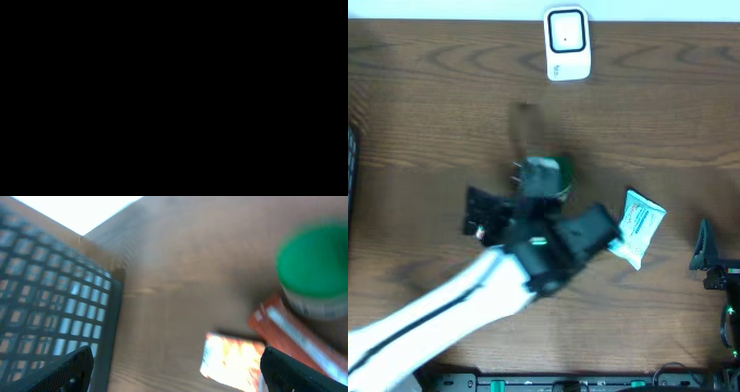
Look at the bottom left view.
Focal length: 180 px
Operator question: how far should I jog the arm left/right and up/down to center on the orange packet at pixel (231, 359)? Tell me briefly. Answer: Go 2.7 inches to the right and 3.6 inches down.
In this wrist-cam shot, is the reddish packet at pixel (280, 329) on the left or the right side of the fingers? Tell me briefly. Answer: Looks like right.
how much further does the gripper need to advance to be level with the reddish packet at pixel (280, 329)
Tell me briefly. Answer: I'd say 3.5 inches.
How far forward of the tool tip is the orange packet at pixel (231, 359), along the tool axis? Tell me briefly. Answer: 3.3 inches from the fingertips.
